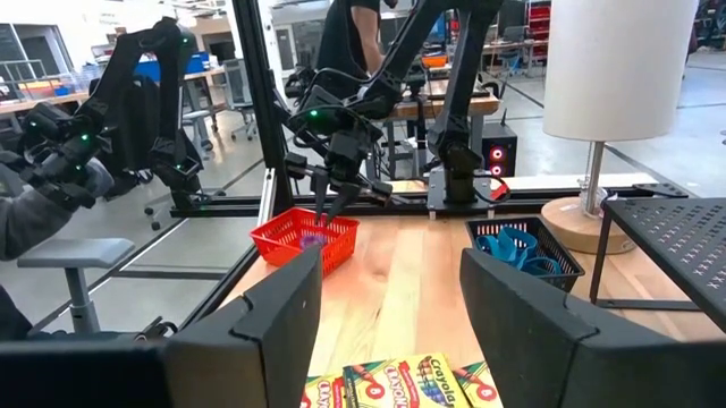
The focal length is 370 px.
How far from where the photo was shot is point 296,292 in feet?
0.250

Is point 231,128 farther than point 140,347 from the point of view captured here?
Yes

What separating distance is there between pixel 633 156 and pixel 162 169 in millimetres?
3713

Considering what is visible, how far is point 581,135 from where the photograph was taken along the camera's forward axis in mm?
493

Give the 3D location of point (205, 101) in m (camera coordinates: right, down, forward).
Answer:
(-1.836, -1.187, 4.333)

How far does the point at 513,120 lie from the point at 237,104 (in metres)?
3.512

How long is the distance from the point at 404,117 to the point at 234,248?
1388 mm

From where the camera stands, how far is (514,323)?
7.7 centimetres

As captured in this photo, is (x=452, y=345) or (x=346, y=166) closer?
(x=452, y=345)

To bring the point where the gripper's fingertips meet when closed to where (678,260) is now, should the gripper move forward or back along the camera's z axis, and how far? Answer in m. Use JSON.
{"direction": "forward", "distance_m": 0.182}

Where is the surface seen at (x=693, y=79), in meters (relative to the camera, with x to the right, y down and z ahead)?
(4.766, -1.749, 5.245)

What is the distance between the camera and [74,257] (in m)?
0.798

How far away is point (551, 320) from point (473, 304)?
3.2 cm

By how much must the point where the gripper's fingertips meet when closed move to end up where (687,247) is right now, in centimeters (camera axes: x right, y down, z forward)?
(26.1, 2.0, 19.5)

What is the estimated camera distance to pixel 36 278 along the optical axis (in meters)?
2.331

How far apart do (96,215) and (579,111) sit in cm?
366.9

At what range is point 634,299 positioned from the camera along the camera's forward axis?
1.460 feet

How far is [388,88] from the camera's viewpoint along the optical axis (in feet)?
1.967

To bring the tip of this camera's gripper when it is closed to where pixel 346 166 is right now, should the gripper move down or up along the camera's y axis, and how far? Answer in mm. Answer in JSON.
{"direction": "up", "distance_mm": 76}

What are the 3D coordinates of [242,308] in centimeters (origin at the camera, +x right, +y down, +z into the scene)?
(-2.2, 2.0, 6.8)

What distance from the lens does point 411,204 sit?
72.2cm

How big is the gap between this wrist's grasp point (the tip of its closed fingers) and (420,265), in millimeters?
468

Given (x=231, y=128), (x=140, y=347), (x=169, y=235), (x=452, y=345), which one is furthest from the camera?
(x=231, y=128)

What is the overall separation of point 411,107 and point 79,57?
435.8 centimetres

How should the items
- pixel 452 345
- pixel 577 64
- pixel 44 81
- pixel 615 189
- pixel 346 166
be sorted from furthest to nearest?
pixel 44 81, pixel 615 189, pixel 346 166, pixel 577 64, pixel 452 345

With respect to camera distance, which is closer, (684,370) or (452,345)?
(684,370)

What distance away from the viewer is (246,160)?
3.940 m
